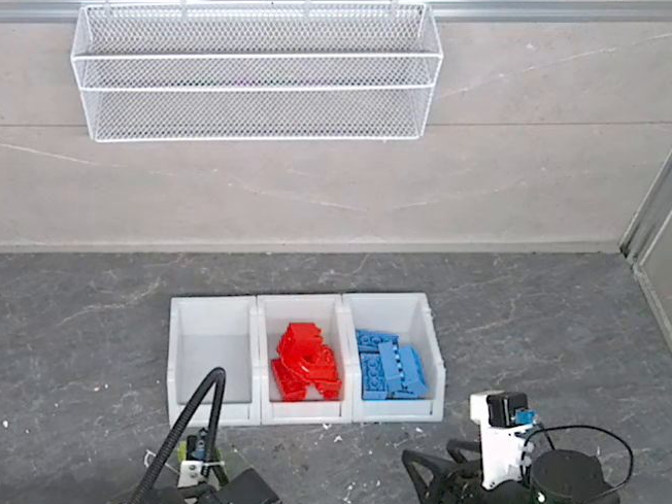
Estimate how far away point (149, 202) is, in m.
1.196
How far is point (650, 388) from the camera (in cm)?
107.4
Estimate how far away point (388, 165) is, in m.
1.144
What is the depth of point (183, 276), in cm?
120.6
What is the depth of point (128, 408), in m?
1.048
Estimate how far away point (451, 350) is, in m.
1.109
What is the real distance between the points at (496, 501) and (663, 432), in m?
0.451
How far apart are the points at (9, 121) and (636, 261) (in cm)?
103.9
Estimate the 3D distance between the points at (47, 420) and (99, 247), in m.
0.346
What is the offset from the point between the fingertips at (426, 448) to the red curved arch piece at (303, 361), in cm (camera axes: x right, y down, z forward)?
-12.1, -8.6, 18.3
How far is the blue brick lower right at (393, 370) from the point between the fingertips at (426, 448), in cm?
19.7
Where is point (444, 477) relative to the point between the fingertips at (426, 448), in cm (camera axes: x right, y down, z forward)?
-0.6, 1.1, -9.8
